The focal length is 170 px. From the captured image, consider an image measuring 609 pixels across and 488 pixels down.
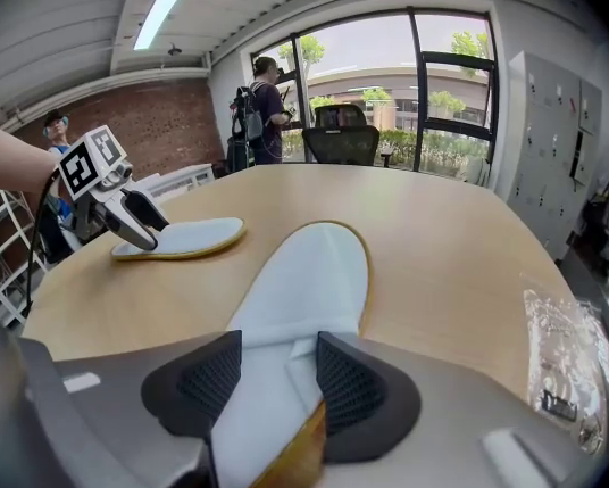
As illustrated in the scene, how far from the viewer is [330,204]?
0.306 meters

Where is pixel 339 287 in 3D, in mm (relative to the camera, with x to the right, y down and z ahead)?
(26, 32, 126)

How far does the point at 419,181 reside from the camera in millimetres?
425

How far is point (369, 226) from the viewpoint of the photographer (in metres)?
0.231

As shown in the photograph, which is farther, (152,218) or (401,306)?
(152,218)

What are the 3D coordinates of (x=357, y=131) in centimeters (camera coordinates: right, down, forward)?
(32.5, -66.1, 90.6)

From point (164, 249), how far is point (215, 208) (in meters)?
0.165

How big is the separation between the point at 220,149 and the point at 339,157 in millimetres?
3304

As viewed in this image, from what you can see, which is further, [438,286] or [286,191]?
[286,191]

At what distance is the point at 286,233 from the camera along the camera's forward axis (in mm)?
228

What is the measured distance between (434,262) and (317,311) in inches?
5.71

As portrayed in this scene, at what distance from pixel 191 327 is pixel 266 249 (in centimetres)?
11.7

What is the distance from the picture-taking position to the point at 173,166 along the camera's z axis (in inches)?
99.52

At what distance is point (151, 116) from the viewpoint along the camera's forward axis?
186.2 centimetres

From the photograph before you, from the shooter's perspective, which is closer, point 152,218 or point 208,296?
point 208,296

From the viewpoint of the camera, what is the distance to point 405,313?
0.120 m

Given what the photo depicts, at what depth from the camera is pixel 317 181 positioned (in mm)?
445

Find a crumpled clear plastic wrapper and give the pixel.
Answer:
[564,350]
